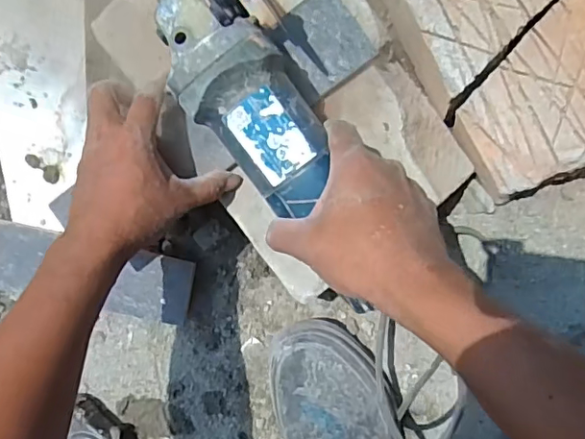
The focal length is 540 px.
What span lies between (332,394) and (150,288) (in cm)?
19.6

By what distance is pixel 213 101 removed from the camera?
0.35m

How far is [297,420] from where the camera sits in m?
0.47

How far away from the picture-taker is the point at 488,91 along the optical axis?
451mm

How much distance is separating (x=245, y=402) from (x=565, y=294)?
32.6cm

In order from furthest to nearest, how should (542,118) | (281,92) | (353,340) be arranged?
1. (353,340)
2. (542,118)
3. (281,92)

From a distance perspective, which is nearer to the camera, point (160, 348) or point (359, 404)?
point (359, 404)

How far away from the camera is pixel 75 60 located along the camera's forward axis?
1.685 feet

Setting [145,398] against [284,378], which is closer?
[284,378]

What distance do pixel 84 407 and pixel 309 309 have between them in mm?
234

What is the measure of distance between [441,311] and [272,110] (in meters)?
0.16

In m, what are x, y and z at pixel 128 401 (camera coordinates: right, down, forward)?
(-0.162, 0.180, 0.531)

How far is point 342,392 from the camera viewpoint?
0.48m

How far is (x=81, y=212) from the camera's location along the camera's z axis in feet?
1.25

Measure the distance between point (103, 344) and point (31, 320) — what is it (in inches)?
8.87

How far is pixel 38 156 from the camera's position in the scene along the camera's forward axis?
52.7 cm

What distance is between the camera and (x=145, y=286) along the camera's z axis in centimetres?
51.2

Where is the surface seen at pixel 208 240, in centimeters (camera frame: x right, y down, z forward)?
(-8.1, 2.1, 52.6)

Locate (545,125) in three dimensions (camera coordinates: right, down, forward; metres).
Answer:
(0.208, -0.077, 0.444)

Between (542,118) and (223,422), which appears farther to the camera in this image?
(223,422)

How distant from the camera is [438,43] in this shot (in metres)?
0.44

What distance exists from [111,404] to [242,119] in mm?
343

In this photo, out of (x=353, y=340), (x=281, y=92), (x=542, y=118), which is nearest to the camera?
(x=281, y=92)
